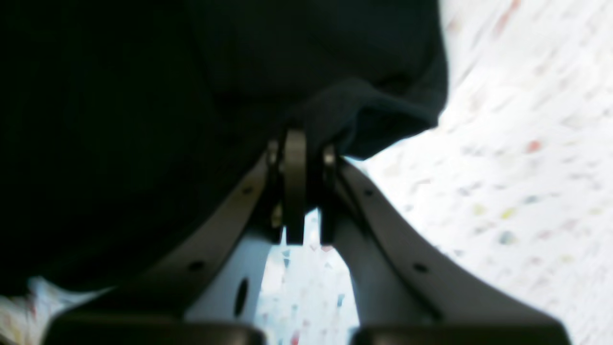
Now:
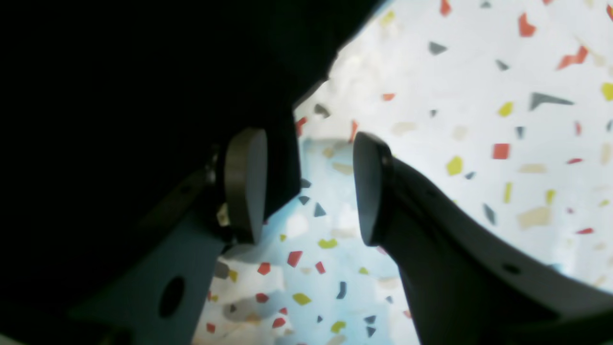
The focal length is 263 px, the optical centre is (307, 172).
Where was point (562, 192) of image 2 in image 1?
[410, 155]
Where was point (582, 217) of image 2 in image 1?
[424, 173]
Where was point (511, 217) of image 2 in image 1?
[379, 172]
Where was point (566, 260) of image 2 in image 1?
[417, 204]
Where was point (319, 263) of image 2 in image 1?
hidden
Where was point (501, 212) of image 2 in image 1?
[372, 169]
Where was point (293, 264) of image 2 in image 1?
hidden
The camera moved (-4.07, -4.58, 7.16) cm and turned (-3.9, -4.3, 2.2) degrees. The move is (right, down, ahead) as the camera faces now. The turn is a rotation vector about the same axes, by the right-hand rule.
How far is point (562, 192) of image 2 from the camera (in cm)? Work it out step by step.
In image 1: (410, 155)
Lens distortion: small
Without the rotation = (410, 155) rotated by (3.9, 4.3, -2.2) degrees = (433, 132)
Parallax in x = 433 − 562 = -129 px
Pixels from centre = 433 − 307 = 126 px
Depth = (focal length × move right − pixels from centre × move ahead) ÷ parallax = (263 × (-4.07) − 126 × 7.16) ÷ (-129) = (-1070.41 − 902.16) ÷ (-129) = -1972.57 ÷ (-129) = 15.3 cm
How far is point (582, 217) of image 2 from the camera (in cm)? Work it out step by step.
In image 1: (424, 173)
Lens distortion: small
Without the rotation = (424, 173) rotated by (3.9, 4.3, -2.2) degrees = (448, 150)
Parallax in x = 448 − 582 = -134 px
Pixels from centre = 448 − 307 = 141 px
Depth = (focal length × move right − pixels from centre × move ahead) ÷ parallax = (263 × (-4.07) − 141 × 7.16) ÷ (-134) = (-1070.41 − 1009.56) ÷ (-134) = -2079.97 ÷ (-134) = 15.5 cm
